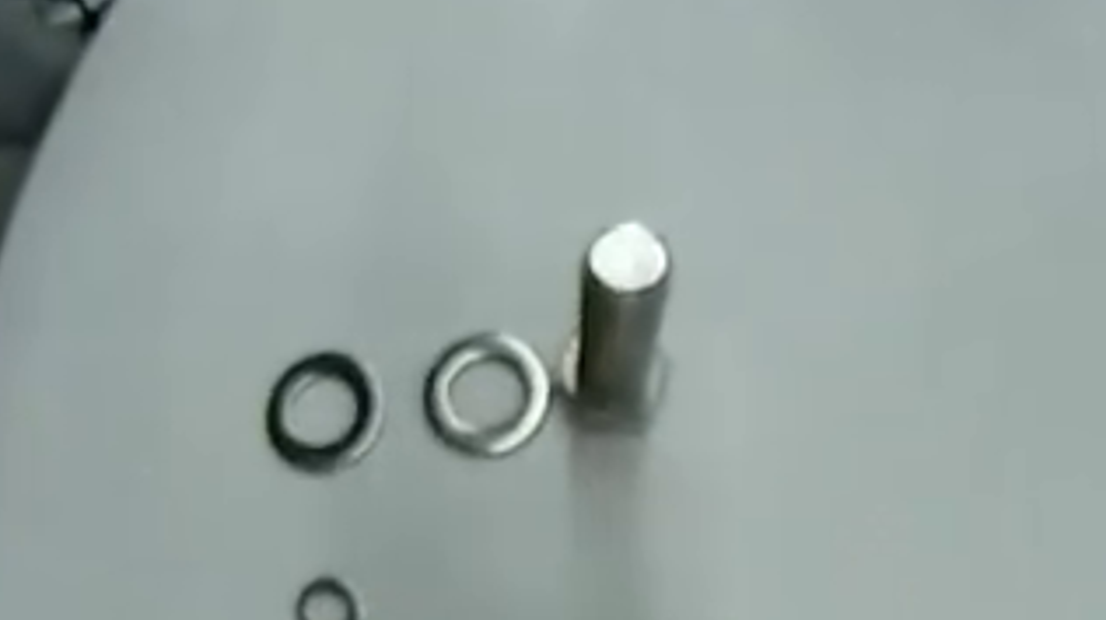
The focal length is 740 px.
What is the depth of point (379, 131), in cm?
23.7
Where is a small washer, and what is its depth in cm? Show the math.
Location: (491, 348)
Endpoints: (443, 440), (532, 351)
Size in the image = sqrt((532 - 443)^2 + (440 - 351)^2) = 126 px
Actual size ≈ 3.6 cm
Depth = focal length * actual size / size in the image = 740 * 3.6 / 126 = 21.1 cm
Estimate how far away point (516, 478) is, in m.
0.197
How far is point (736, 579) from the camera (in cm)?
19.2
